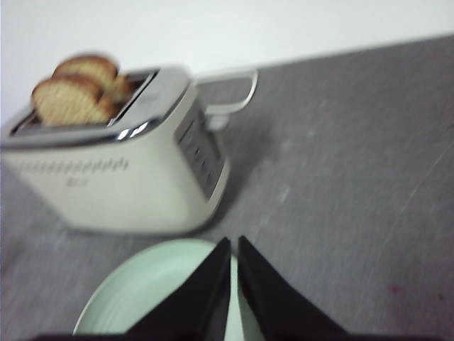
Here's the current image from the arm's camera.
Query: What's the lateral misalignment of the plate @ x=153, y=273 relative to the jaws?
Result: 3.7 inches left
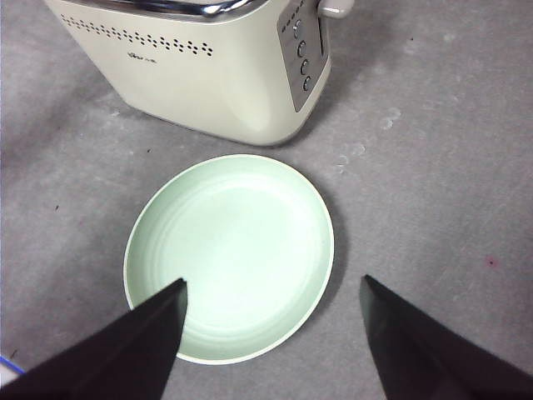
Query: What's the lateral misalignment of the toaster relative to the jaws?
Result: 1.2 inches left
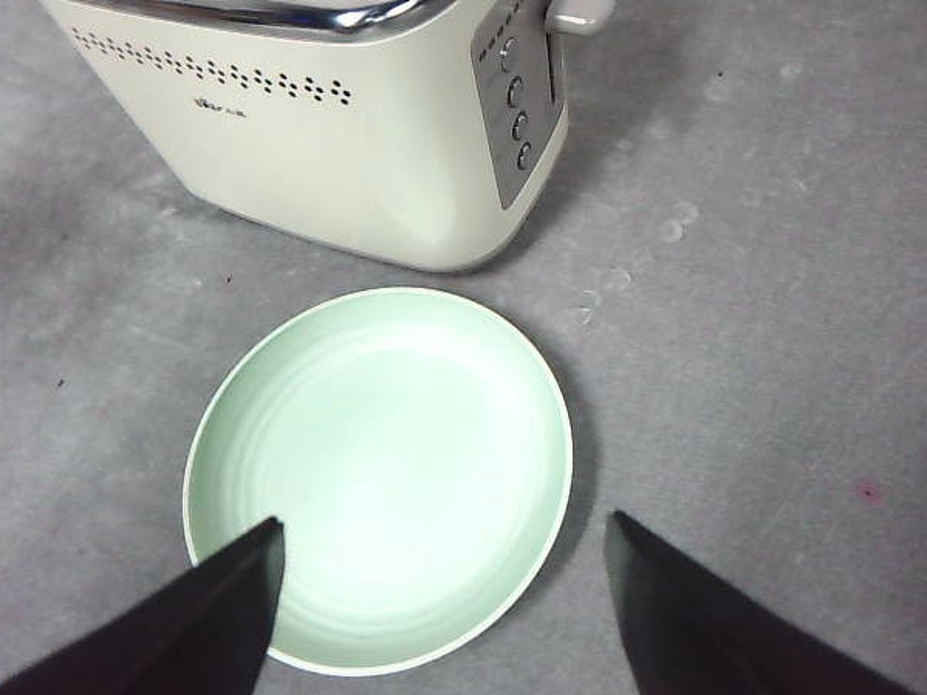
Query: What's the lateral misalignment of the toaster relative to the jaws?
Result: 0.9 inches left
